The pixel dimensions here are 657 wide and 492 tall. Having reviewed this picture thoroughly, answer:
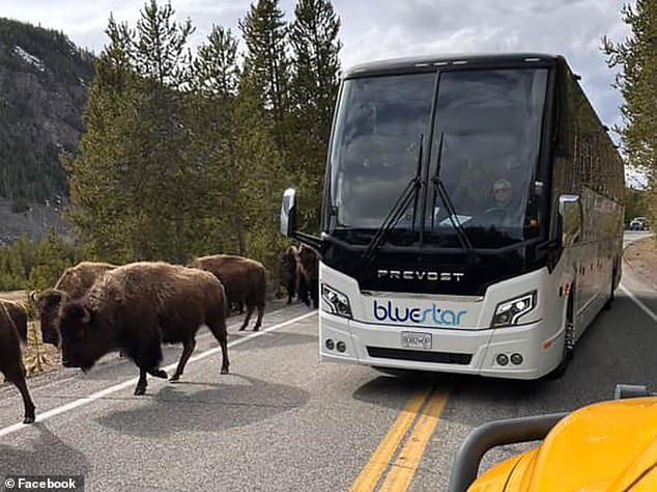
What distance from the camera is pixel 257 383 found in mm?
7969

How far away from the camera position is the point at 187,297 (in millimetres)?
8406

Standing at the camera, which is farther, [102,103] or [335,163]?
[102,103]

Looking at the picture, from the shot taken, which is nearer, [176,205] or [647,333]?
[647,333]

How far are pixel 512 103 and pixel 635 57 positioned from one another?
18.6 metres

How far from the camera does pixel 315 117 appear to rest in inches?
1227

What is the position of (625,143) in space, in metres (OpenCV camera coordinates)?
(10.72, -3.69, 24.59)

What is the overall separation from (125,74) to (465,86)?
17.5 metres

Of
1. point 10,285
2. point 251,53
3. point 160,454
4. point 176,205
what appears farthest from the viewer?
point 10,285

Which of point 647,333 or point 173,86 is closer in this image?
point 647,333

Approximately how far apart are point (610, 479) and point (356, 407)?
543 centimetres

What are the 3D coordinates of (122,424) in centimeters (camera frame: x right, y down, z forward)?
(-193, 166, 638)

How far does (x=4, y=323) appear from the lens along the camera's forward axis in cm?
636

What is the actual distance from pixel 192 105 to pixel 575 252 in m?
15.7

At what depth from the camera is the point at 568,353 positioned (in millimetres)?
8141

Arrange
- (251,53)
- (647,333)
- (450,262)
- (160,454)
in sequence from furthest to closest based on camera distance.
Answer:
(251,53), (647,333), (450,262), (160,454)

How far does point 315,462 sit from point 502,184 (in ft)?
11.0

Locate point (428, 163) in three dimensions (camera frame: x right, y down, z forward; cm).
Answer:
(104, -85, 705)

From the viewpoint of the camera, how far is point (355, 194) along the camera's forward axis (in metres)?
7.31

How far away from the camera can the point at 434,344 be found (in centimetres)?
680

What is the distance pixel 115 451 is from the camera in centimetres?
557

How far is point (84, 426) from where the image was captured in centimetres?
629

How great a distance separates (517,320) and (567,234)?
118cm
